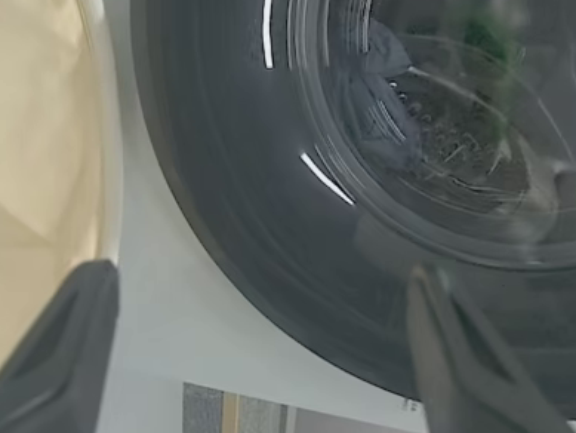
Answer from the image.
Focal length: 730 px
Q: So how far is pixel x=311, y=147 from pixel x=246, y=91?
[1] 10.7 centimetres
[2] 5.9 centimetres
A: [2] 5.9 centimetres
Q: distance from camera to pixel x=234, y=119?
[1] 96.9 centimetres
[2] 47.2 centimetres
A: [2] 47.2 centimetres
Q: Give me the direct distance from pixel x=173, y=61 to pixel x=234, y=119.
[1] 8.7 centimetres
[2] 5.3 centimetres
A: [2] 5.3 centimetres
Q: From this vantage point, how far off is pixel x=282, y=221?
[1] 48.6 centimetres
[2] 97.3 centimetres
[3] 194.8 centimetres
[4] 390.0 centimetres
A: [1] 48.6 centimetres
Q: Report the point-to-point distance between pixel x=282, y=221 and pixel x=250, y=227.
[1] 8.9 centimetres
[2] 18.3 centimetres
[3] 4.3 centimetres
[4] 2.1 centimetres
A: [4] 2.1 centimetres
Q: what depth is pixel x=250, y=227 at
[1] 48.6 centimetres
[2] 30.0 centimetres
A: [1] 48.6 centimetres
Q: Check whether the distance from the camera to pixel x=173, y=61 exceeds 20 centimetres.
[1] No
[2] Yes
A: [2] Yes
